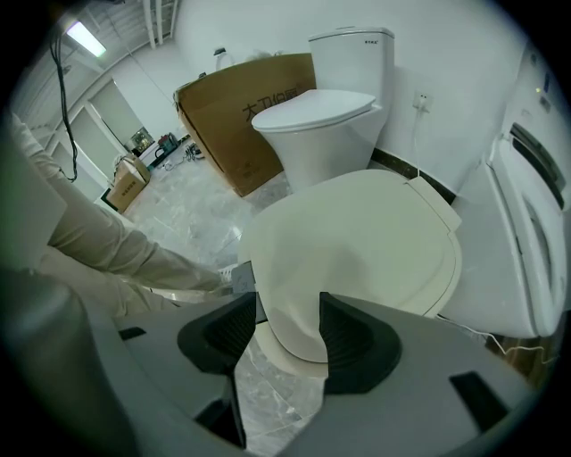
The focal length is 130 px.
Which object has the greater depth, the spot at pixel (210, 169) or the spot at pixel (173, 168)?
spot at pixel (173, 168)

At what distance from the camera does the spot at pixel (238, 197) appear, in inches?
30.0

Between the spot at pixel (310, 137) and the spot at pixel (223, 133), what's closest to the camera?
spot at pixel (310, 137)

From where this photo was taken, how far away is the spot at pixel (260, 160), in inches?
26.2

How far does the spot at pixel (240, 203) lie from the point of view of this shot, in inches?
28.8

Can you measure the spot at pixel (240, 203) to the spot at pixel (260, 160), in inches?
10.3

